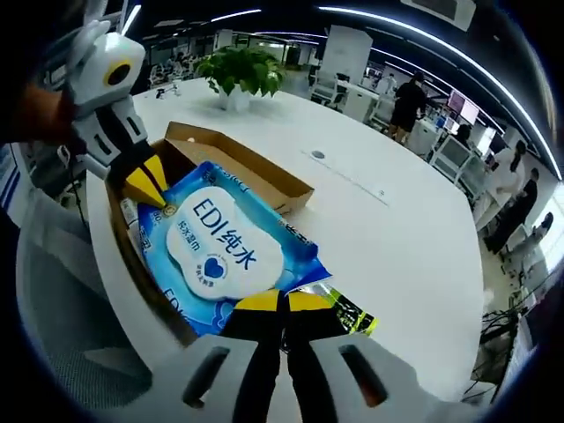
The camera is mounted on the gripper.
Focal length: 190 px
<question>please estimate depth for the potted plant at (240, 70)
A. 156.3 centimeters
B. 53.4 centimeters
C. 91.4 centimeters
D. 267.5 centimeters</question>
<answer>B</answer>
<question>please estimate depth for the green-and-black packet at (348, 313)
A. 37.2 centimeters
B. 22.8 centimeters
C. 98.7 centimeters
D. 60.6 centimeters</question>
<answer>B</answer>
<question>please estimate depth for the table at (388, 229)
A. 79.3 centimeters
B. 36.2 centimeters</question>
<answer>B</answer>
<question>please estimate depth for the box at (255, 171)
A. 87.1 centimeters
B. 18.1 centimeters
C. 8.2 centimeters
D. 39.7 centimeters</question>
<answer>D</answer>
